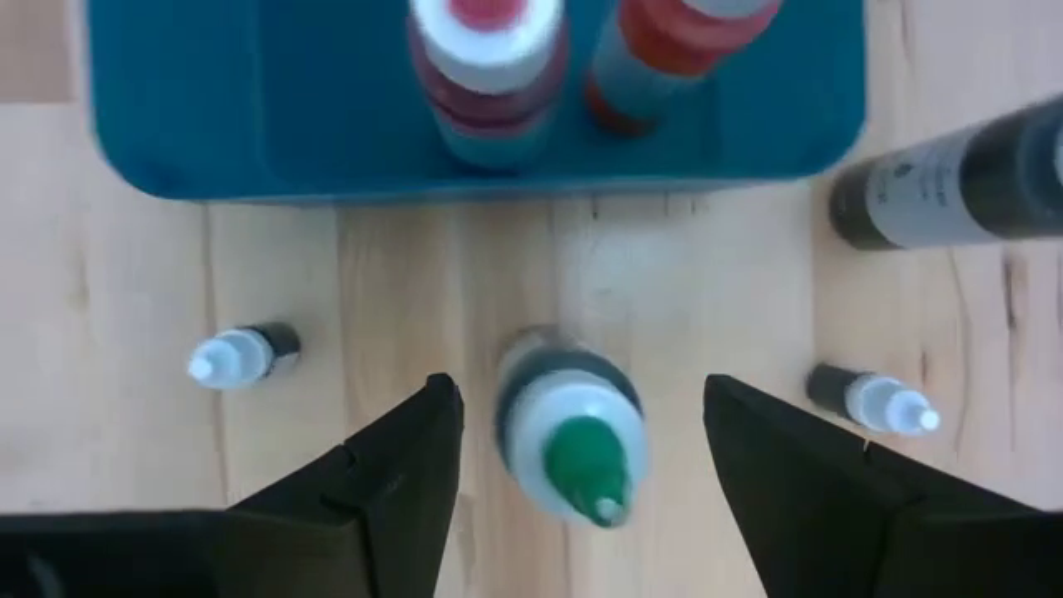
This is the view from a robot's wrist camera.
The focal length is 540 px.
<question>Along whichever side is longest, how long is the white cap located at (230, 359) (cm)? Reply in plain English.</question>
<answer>Physically, the white cap located at (230, 359) is about 2.3 centimeters in length.</answer>
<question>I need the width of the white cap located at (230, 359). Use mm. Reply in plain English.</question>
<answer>The real-world width of the white cap located at (230, 359) is close to 16 millimeters.</answer>
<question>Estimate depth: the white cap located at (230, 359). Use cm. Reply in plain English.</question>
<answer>Looking through the camera, the white cap located at (230, 359) is about 15.2 centimeters away.</answer>
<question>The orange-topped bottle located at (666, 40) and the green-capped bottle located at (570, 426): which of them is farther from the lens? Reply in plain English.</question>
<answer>Of the two, the orange-topped bottle located at (666, 40) and the green-capped bottle located at (570, 426), the farther is the orange-topped bottle.</answer>
